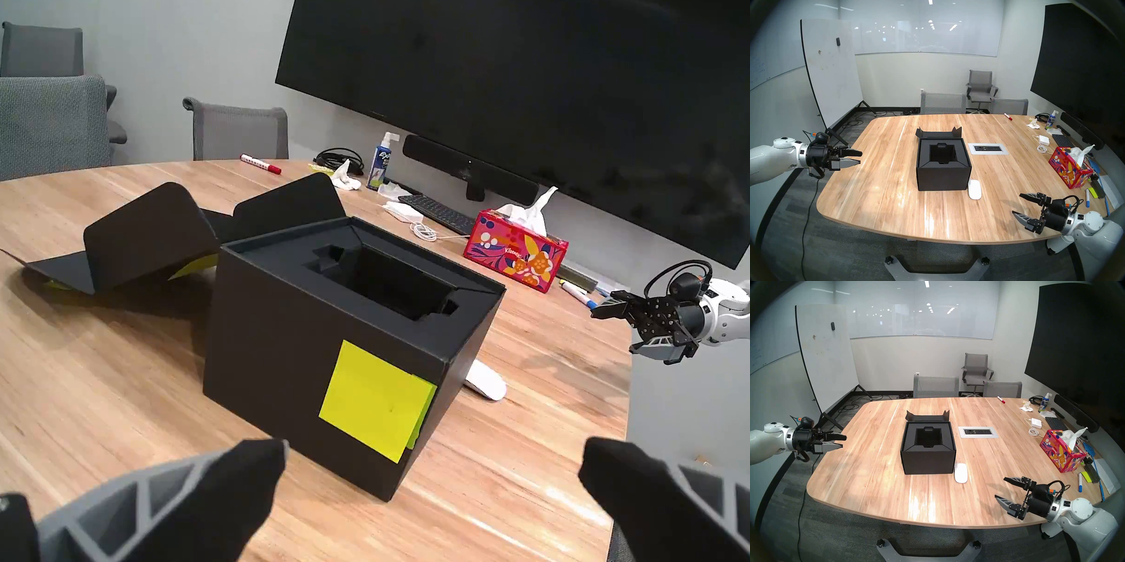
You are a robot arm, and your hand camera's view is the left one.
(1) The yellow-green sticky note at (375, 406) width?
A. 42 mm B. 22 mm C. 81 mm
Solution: C
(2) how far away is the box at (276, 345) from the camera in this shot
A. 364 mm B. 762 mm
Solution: A
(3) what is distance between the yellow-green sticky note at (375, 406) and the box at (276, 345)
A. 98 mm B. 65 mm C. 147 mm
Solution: A
